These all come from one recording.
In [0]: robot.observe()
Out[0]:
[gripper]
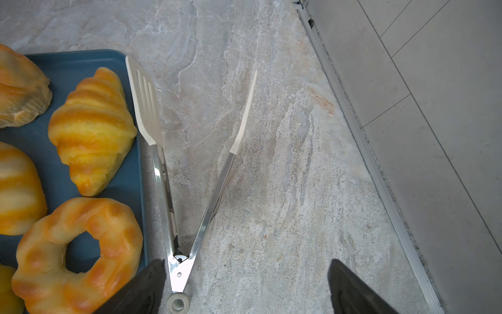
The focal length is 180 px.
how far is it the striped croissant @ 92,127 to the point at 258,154 188 mm
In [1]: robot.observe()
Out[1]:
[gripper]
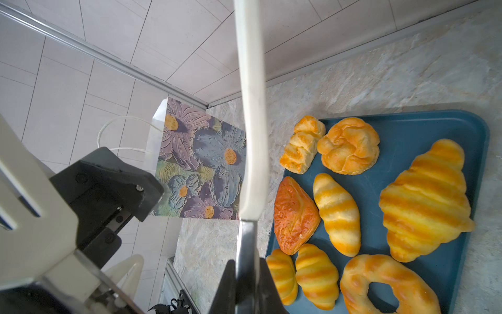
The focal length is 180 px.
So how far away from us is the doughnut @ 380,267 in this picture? 238 mm
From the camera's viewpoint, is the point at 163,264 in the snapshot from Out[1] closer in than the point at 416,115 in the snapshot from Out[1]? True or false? false
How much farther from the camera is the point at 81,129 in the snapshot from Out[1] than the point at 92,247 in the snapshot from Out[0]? 449 mm
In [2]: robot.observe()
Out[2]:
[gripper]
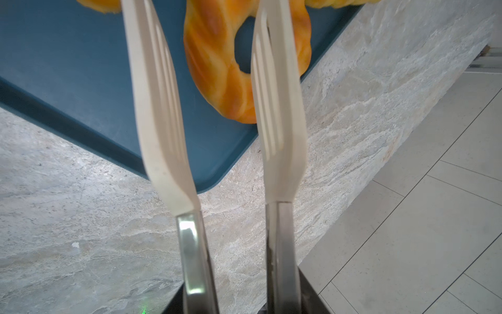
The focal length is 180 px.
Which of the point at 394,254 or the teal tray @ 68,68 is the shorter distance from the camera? the teal tray @ 68,68
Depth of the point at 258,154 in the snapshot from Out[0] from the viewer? 246 mm
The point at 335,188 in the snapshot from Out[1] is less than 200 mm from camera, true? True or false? false
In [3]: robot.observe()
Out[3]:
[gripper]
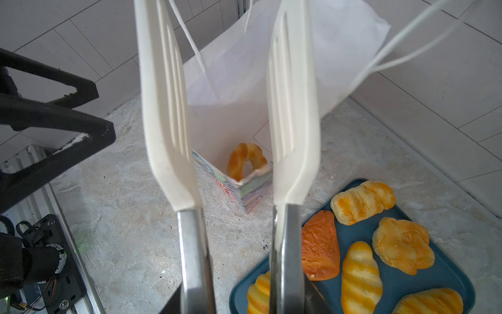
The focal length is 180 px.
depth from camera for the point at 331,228 334 mm
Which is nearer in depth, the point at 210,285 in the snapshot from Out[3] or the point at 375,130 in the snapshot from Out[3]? the point at 210,285 in the snapshot from Out[3]
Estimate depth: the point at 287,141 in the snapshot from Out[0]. 256 mm
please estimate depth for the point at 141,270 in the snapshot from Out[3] 372 mm
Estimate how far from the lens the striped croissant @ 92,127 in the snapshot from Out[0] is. 179 mm
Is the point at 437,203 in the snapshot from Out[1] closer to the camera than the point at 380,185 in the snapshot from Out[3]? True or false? true
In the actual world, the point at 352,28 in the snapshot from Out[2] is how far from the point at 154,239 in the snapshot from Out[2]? 306 mm
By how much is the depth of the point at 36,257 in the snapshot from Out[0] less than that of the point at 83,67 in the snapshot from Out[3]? 273 mm
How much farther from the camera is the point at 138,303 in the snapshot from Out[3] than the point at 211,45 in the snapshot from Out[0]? 65 mm
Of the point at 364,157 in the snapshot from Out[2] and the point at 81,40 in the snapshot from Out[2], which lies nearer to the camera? the point at 81,40 in the snapshot from Out[2]
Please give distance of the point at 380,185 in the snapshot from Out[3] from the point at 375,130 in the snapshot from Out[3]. 153 mm
